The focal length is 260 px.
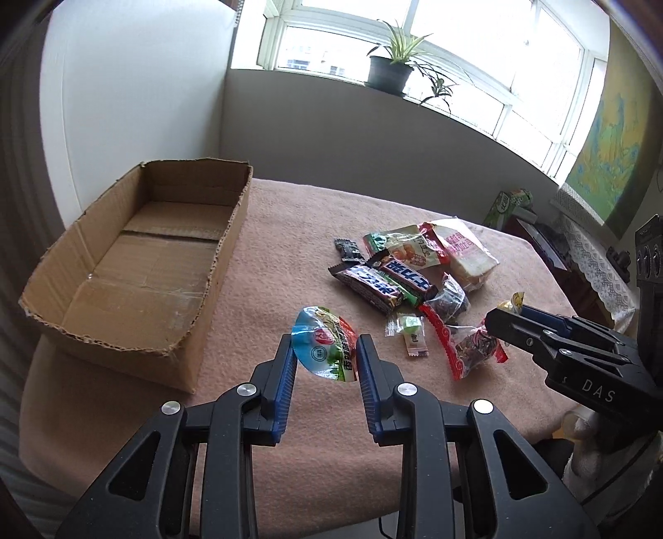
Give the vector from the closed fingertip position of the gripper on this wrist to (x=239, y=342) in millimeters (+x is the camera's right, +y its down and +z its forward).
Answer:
(-69, 18, 58)

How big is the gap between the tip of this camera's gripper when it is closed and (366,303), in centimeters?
12.3

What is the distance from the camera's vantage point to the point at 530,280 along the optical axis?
377 millimetres

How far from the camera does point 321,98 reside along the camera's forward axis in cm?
64.1

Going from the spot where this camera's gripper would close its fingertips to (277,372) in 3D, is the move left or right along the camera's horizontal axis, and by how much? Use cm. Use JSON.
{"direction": "left", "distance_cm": 1.8}

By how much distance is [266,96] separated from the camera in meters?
0.619

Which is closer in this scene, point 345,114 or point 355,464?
point 355,464

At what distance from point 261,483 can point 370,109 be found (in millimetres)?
873

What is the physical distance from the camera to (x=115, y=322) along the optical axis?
15.9 cm

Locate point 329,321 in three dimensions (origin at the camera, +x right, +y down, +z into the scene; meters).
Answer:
(0.001, 0.022, 0.121)

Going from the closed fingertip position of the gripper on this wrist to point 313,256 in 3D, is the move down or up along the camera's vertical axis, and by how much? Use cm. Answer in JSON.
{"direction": "up", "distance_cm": 5.5}

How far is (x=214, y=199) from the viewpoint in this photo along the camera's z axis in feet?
1.002

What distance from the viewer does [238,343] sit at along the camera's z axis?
0.614 ft

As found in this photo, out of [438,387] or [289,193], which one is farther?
[289,193]

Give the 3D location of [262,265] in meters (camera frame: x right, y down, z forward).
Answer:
(-0.065, -0.009, 0.254)

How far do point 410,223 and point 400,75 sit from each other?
583 millimetres

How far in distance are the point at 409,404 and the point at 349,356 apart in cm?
4.3

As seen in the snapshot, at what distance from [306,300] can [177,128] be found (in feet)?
1.557

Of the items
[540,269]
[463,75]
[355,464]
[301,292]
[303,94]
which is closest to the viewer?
[355,464]

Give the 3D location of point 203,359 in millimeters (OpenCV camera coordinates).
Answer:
(-93, 64, 169)

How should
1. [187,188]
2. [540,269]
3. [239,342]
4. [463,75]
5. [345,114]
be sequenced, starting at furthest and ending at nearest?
1. [463,75]
2. [345,114]
3. [540,269]
4. [187,188]
5. [239,342]

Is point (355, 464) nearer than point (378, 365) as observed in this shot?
No

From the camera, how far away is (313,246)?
0.295m

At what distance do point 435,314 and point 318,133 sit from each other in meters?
0.701

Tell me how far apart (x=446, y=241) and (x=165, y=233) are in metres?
0.354

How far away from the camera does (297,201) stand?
0.358 metres

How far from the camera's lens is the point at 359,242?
0.324 meters
